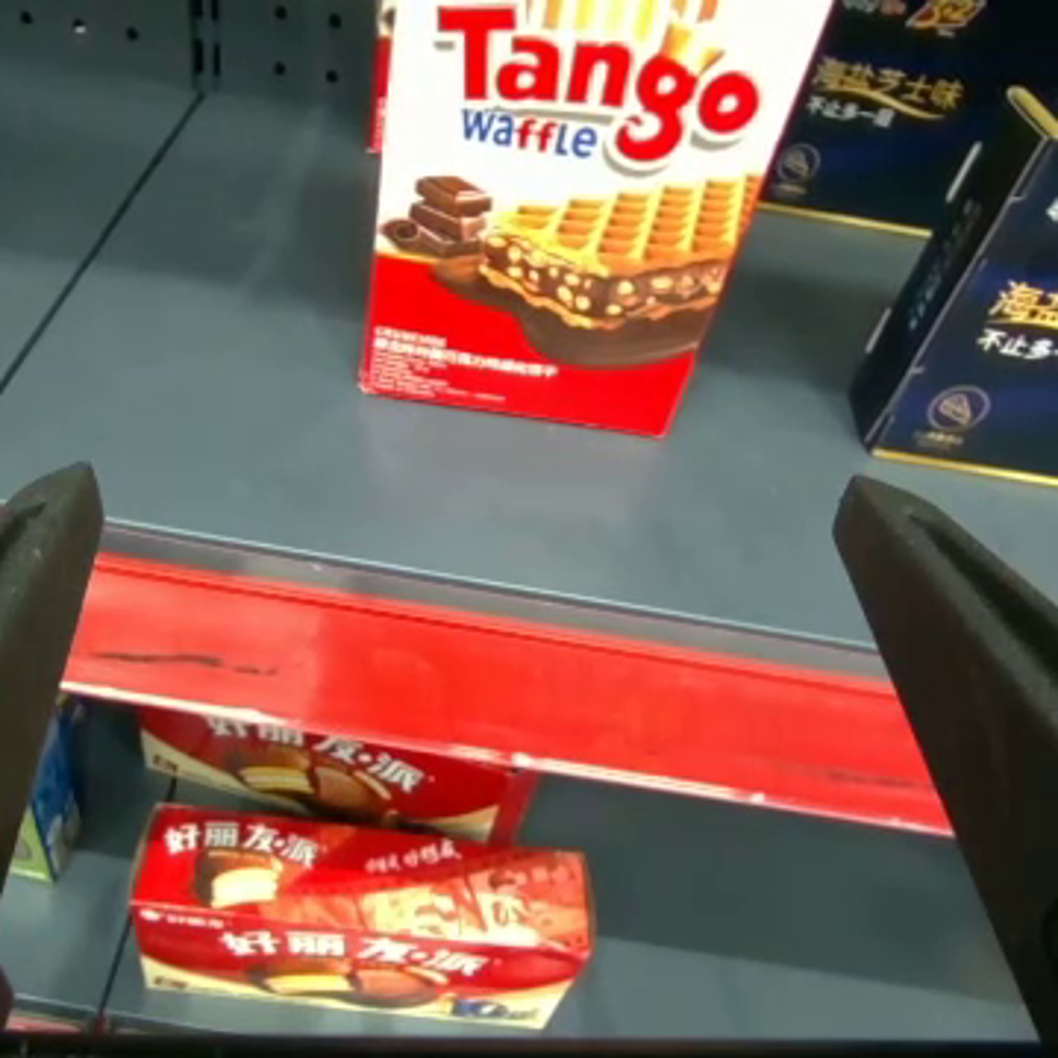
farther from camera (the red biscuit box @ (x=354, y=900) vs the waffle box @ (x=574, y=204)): red biscuit box
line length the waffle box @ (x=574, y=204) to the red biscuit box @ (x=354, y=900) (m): 0.387
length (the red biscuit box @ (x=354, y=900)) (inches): 9.6
